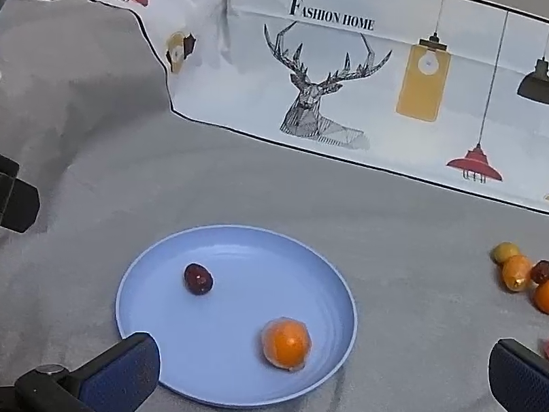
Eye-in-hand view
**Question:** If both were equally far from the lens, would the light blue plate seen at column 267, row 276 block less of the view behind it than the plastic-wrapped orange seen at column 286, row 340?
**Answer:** no

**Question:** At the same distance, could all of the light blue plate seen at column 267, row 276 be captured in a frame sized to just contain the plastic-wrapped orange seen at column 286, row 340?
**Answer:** no

